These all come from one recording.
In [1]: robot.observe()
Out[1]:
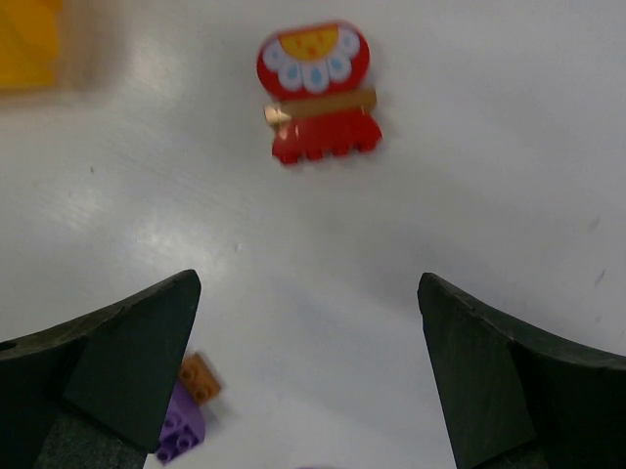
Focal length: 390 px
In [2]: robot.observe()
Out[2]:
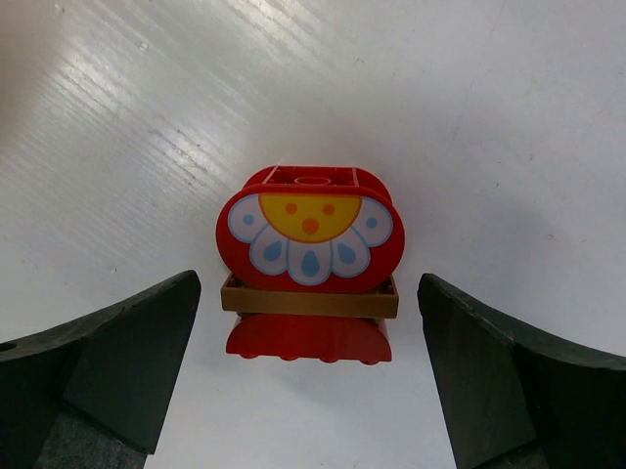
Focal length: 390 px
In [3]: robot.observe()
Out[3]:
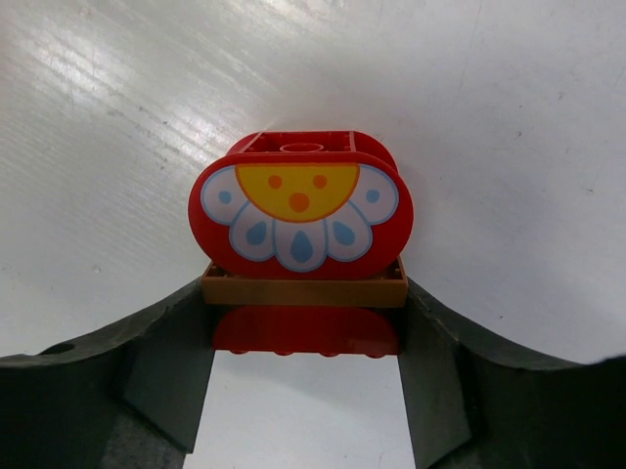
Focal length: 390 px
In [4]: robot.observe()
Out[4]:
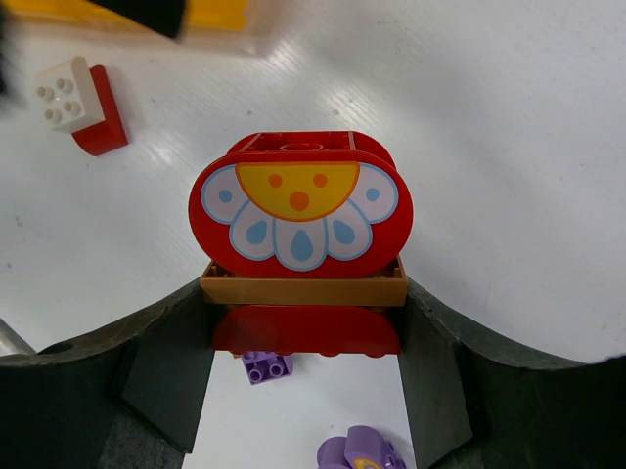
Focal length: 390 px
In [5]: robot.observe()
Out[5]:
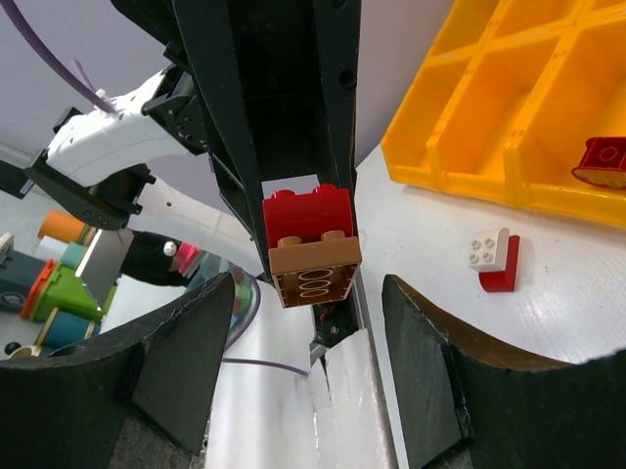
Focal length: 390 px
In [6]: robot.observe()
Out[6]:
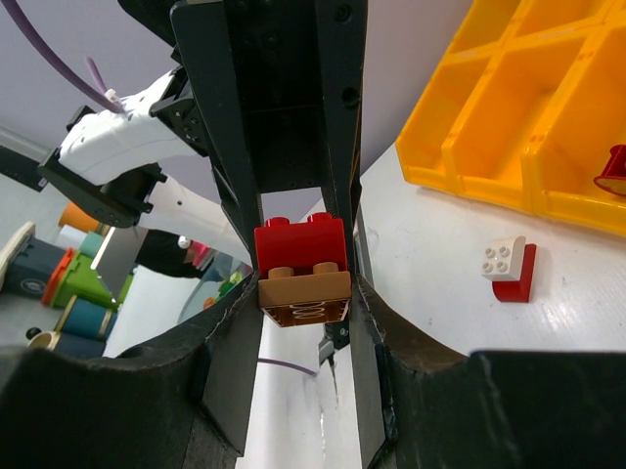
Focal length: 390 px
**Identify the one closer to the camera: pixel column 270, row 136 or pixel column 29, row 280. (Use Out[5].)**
pixel column 270, row 136

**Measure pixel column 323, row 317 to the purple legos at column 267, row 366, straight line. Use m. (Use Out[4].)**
0.171 m

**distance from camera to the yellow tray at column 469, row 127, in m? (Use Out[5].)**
0.484 m

